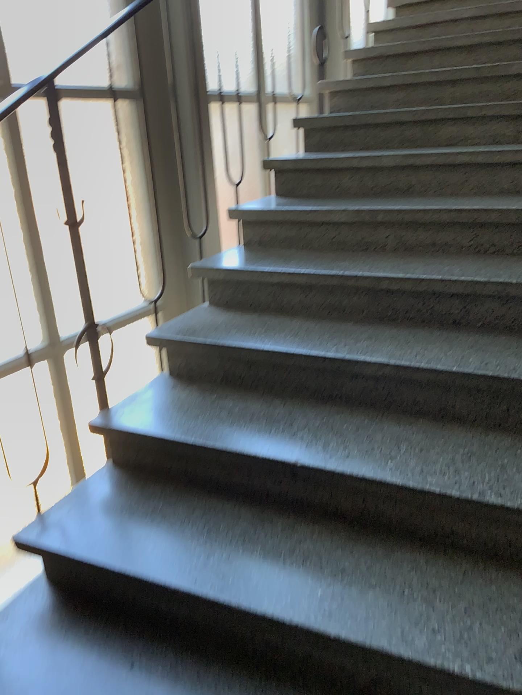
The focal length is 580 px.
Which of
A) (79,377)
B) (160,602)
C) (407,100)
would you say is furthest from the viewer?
(407,100)

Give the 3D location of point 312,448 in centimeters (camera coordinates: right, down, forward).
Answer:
(13, 27, 146)

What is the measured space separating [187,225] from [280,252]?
0.56 m

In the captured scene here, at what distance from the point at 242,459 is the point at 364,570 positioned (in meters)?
0.39

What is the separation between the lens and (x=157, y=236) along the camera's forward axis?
8.38ft

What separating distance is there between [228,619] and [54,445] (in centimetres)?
118

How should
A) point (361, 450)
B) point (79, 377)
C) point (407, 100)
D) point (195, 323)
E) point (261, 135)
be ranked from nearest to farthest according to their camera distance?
point (361, 450) → point (195, 323) → point (79, 377) → point (261, 135) → point (407, 100)

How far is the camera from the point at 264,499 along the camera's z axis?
148 centimetres

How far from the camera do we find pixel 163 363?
195 cm

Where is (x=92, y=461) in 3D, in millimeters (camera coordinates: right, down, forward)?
(-655, 477, 2262)

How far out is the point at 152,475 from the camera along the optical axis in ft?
5.36

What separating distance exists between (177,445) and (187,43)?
165 centimetres

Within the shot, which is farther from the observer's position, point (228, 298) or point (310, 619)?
point (228, 298)

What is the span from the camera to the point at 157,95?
2342 mm

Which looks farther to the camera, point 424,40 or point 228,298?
point 424,40

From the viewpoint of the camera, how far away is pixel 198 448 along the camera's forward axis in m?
1.52

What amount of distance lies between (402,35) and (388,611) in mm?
3139

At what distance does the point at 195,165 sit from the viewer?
96.7 inches

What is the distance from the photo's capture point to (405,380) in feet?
5.02

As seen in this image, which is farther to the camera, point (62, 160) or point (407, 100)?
point (407, 100)

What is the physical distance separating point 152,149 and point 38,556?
1654 mm

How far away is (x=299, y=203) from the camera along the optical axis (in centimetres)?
239

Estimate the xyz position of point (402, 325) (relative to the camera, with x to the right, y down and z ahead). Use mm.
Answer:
(440, -44, 1784)
